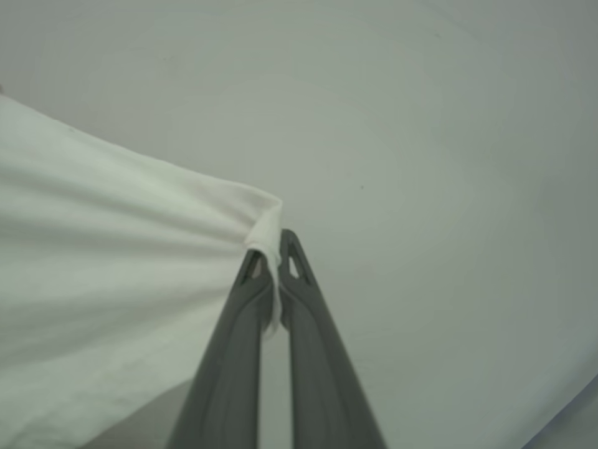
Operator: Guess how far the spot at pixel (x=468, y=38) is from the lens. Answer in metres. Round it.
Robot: It's roughly 0.34 m from the lens.
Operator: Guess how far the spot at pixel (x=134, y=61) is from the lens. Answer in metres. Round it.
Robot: It's roughly 0.23 m from the lens.
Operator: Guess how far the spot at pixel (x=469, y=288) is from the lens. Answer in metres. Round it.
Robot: It's roughly 0.42 m from the lens.
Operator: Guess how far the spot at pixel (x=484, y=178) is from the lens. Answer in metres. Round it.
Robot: It's roughly 0.39 m from the lens.
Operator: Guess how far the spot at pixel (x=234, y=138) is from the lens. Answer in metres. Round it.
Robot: It's roughly 0.26 m from the lens.
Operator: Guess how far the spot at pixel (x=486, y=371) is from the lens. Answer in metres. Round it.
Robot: It's roughly 0.51 m from the lens.
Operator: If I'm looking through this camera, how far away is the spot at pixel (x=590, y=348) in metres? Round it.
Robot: It's 0.56 m away.
